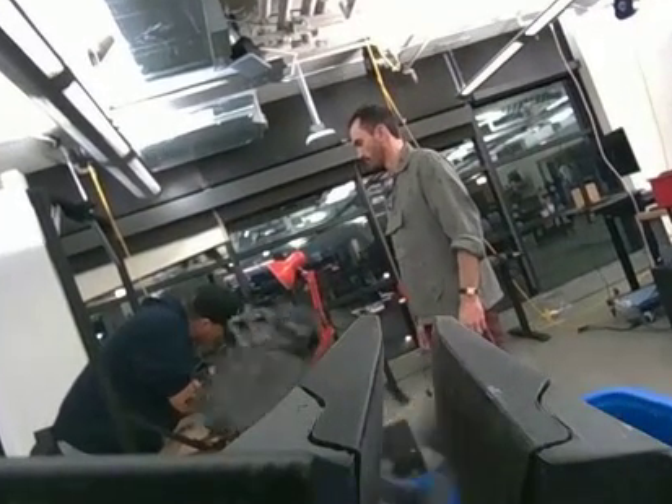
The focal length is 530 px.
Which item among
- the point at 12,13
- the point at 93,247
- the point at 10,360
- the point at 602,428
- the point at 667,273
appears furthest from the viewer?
the point at 93,247

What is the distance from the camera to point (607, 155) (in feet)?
13.80

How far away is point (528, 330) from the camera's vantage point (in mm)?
4759

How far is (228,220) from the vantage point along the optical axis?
17.312 feet

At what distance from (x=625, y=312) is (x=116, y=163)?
3926 mm

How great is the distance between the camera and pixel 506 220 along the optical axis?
210.06 inches

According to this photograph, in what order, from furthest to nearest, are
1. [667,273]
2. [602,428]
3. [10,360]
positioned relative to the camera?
[667,273], [10,360], [602,428]

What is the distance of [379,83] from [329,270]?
2.00 meters

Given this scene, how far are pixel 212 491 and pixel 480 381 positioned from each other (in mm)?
51

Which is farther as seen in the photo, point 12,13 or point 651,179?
point 651,179

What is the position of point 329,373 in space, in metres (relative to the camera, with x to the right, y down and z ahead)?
(-0.001, 0.018, 0.079)

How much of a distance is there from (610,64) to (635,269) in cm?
209.7

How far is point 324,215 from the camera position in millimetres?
5255

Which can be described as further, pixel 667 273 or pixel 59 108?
pixel 667 273

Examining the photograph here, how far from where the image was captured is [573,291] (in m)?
5.21

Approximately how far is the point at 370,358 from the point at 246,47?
376.5 centimetres

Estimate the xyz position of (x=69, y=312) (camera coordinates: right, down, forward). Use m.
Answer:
(-1.140, 0.261, 2.340)

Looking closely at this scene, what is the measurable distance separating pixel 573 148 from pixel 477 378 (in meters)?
6.01

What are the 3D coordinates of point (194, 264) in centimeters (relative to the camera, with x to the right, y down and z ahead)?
(-136.1, 11.6, 523.2)

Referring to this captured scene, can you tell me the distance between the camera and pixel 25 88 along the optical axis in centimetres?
223.6

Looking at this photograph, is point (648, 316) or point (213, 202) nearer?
point (648, 316)

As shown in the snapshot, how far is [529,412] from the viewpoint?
6.7 cm

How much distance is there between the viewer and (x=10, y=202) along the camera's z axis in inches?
96.32
